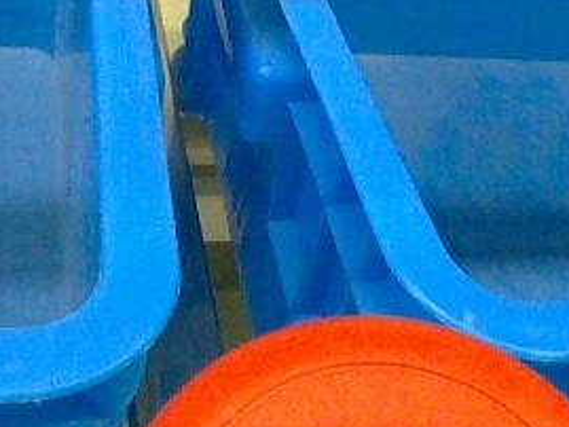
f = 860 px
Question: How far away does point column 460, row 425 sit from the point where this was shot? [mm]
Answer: 61 mm

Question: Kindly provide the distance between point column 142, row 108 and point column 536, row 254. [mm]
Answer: 294 mm

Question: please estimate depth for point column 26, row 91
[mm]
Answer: 426 mm

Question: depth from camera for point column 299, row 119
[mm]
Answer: 239 mm

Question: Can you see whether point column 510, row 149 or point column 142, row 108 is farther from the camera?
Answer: Point column 510, row 149

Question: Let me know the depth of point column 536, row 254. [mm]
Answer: 441 mm

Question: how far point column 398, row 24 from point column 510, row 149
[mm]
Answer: 96 mm

